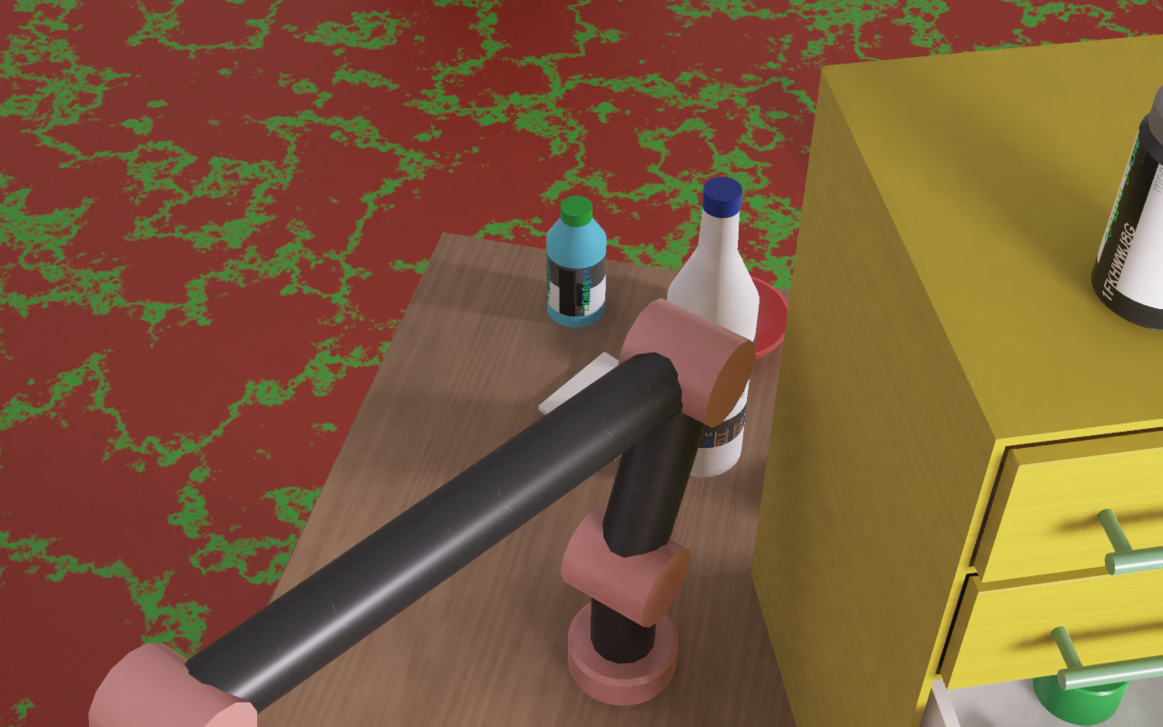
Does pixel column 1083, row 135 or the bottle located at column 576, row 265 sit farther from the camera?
bottle located at column 576, row 265
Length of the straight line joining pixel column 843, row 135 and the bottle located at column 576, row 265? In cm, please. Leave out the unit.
56.9
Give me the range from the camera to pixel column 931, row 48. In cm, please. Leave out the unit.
325.5
